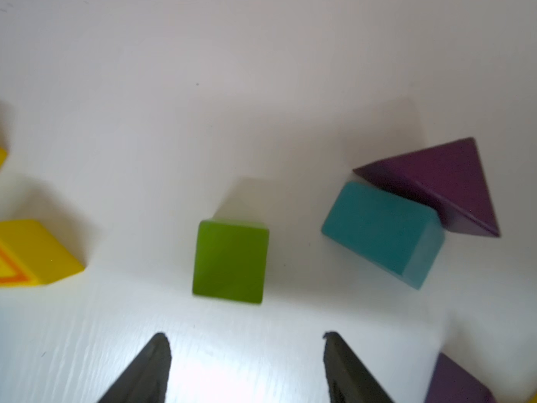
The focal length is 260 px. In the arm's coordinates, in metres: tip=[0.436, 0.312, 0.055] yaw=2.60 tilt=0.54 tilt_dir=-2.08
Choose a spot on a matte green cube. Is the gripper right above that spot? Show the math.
Matte green cube: at (229, 262)
Where the gripper would land: (244, 314)
Offset right in the picture ≈ -0.006 m
Offset up in the picture ≈ 0.028 m
Picture right, in the arm's axes = (cos(yaw), sin(yaw)) = (cos(2.60), sin(2.60)) = (-0.857, 0.516)
Picture up, in the arm's axes = (-sin(yaw), cos(yaw)) = (-0.516, -0.857)
Move = offset right × picture right + offset up × picture up = -0.006 × (-0.857, 0.516) + 0.028 × (-0.516, -0.857) = (-0.009, -0.027) m
Target = tip + move = (0.436, 0.312) + (-0.009, -0.027) = (0.427, 0.285) m
Length of the move = √((-0.009)² + (-0.027)²) = 0.028 m
Lined up (within 0.02 m)? 0.028 ≥ 0.02, so no
